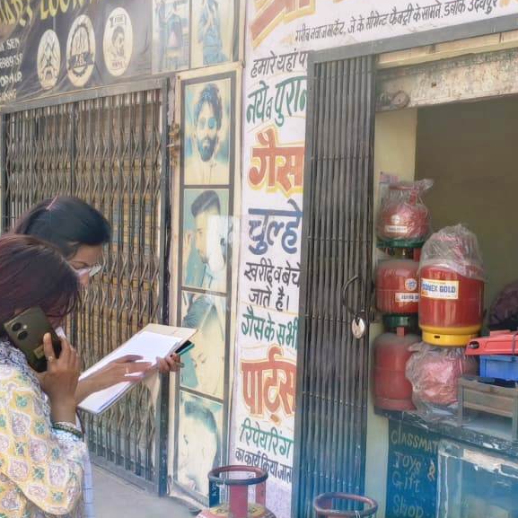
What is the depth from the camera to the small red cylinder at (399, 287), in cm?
433.2
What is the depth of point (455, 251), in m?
4.191
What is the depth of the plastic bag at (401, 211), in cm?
435.5
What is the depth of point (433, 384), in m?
4.254
